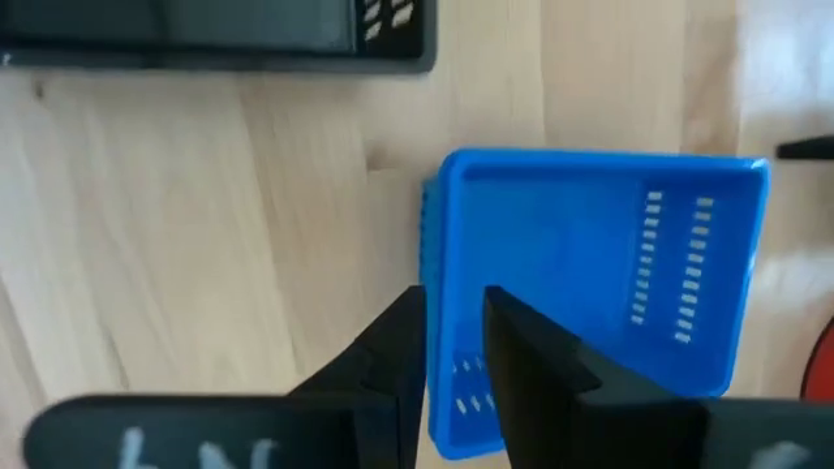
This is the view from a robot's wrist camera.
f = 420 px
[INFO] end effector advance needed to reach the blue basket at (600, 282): 126 mm
